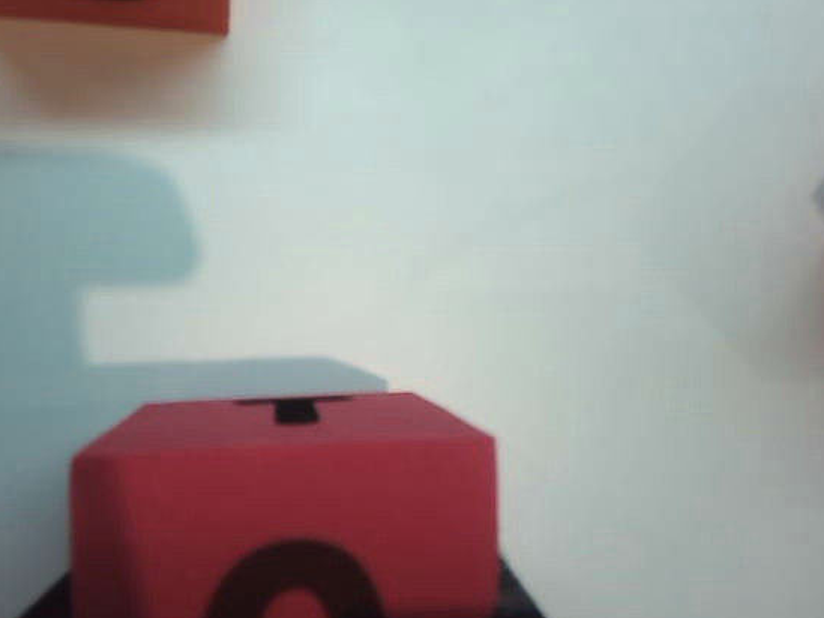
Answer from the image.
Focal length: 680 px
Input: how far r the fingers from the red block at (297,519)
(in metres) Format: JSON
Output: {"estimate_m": 0.021}
